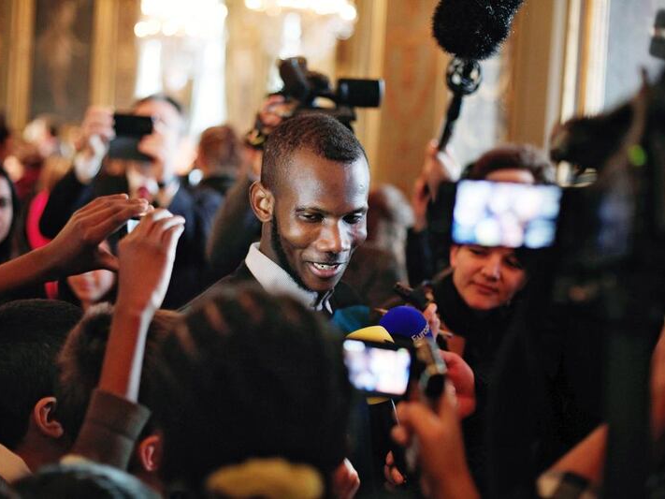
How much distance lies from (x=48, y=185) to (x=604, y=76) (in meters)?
2.86

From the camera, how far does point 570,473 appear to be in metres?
1.48

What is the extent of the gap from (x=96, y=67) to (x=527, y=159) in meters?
14.0

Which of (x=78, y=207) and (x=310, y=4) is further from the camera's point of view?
(x=310, y=4)

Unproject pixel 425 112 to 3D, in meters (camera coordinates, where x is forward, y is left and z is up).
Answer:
(6.78, -0.54, 0.80)

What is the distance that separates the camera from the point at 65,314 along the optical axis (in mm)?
2167

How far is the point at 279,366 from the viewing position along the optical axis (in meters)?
1.36

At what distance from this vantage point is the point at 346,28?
11.1 m

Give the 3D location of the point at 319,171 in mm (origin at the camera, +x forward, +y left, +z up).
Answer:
(2422, 27, 162)

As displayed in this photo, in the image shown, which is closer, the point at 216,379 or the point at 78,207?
the point at 216,379

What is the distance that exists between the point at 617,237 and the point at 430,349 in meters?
0.31

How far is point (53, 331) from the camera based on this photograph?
2.09 m

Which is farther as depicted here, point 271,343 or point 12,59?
point 12,59

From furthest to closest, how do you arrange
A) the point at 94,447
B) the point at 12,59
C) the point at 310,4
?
1. the point at 12,59
2. the point at 310,4
3. the point at 94,447

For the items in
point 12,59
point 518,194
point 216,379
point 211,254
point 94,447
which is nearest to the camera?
point 216,379

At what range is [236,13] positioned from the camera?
16033 mm

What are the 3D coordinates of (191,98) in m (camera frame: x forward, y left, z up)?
(16.54, 2.02, 2.15)

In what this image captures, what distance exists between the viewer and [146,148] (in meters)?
4.49

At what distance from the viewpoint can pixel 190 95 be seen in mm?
16541

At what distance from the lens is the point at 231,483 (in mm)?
1317

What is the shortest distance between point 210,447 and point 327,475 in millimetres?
146

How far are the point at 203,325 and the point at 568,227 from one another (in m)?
0.53

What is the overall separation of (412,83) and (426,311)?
4.29 m
